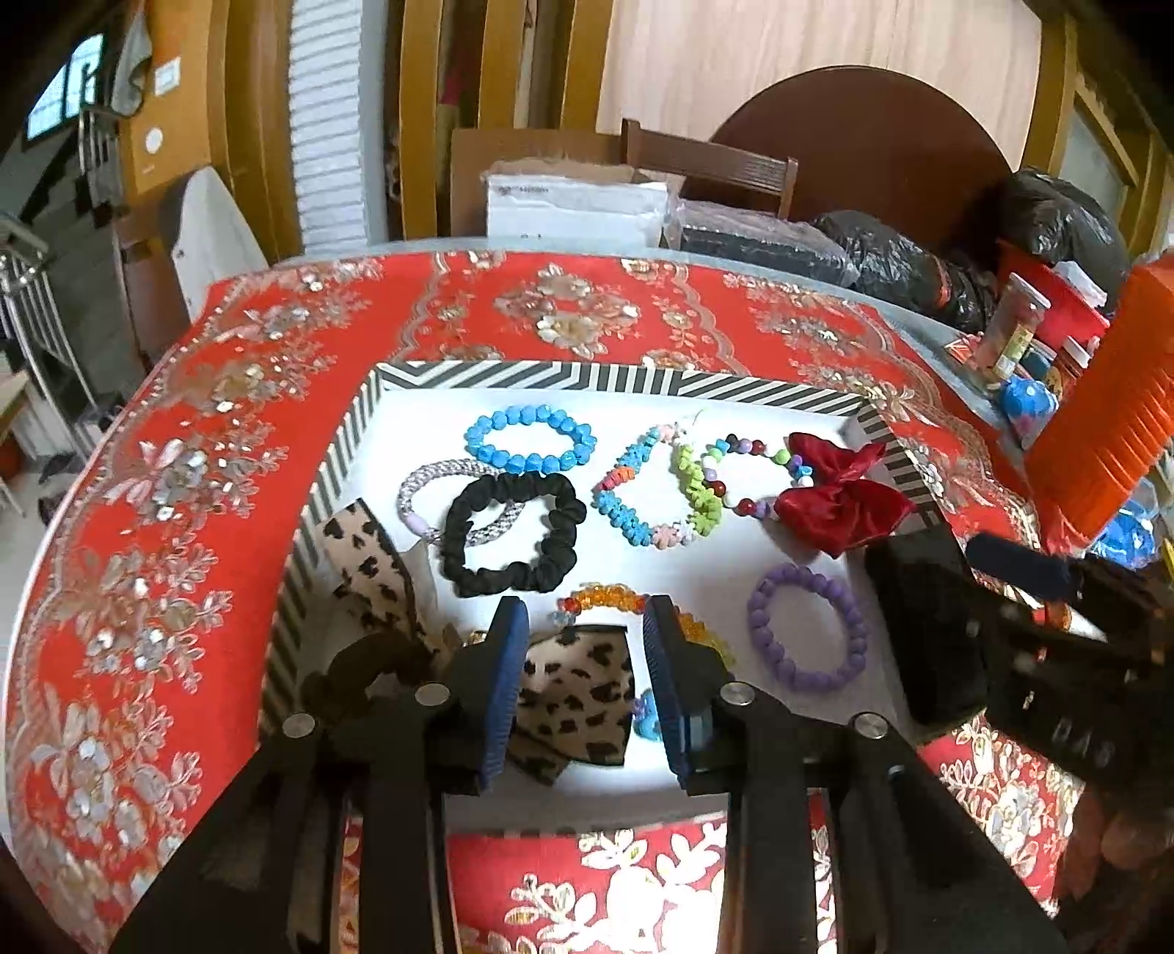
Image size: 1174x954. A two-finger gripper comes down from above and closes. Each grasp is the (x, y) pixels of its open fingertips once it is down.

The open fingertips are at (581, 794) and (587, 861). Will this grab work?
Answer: Yes

